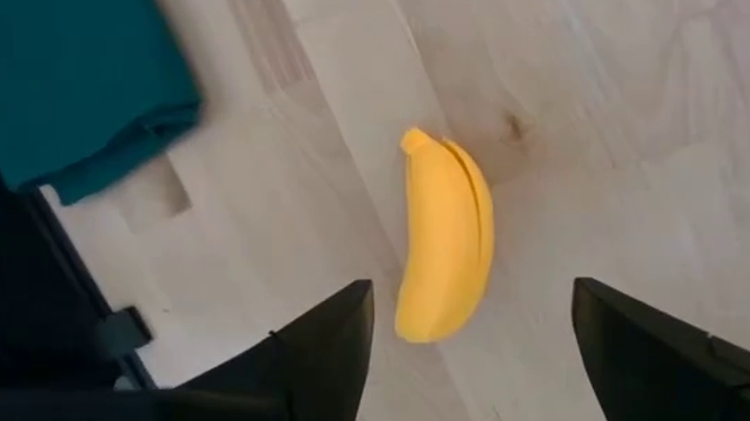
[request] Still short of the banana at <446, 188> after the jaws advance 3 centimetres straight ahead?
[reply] Yes
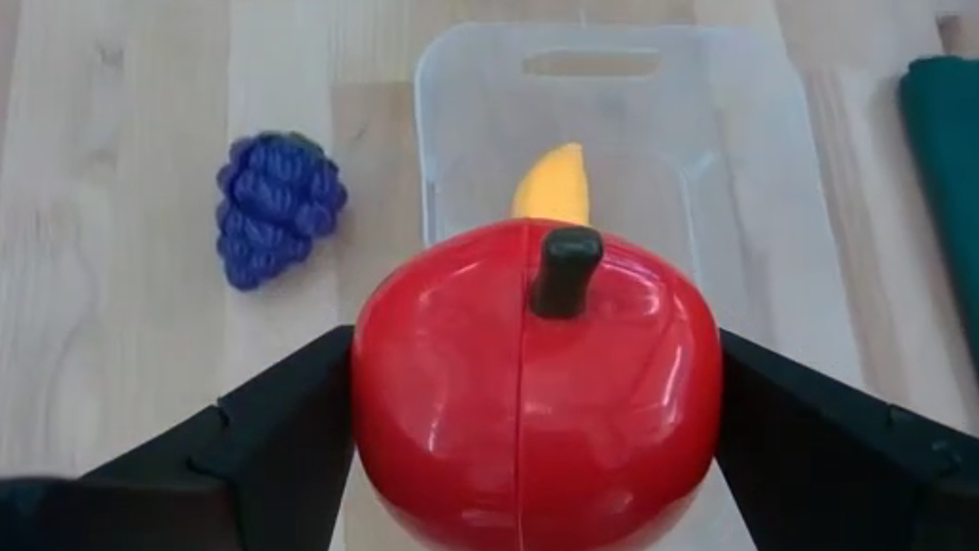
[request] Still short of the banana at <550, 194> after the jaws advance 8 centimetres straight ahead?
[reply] Yes
